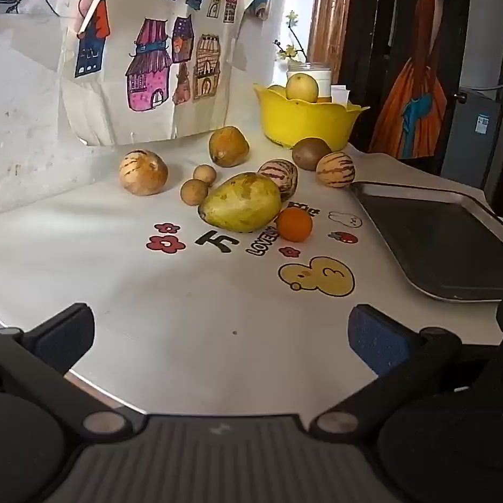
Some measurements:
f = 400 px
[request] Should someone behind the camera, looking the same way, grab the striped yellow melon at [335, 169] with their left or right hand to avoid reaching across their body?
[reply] Right
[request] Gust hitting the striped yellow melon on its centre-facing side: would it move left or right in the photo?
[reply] Right
